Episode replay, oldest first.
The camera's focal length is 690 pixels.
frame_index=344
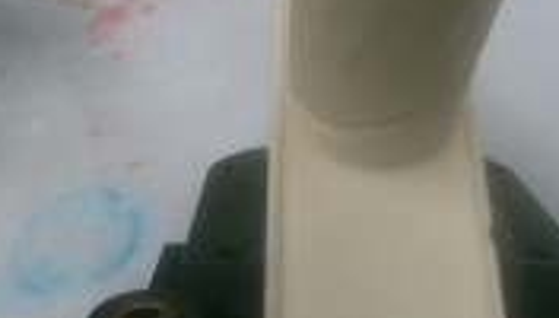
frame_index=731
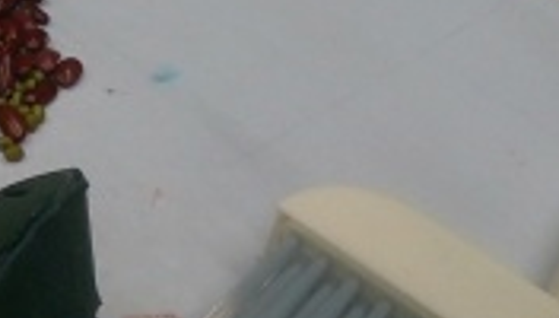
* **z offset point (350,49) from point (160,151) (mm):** 81
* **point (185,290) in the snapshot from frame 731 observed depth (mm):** 180
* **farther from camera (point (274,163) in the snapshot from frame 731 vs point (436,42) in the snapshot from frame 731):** point (436,42) in the snapshot from frame 731
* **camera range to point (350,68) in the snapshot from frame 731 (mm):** 286
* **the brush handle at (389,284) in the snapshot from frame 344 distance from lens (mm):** 79
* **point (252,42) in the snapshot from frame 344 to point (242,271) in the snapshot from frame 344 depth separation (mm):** 215
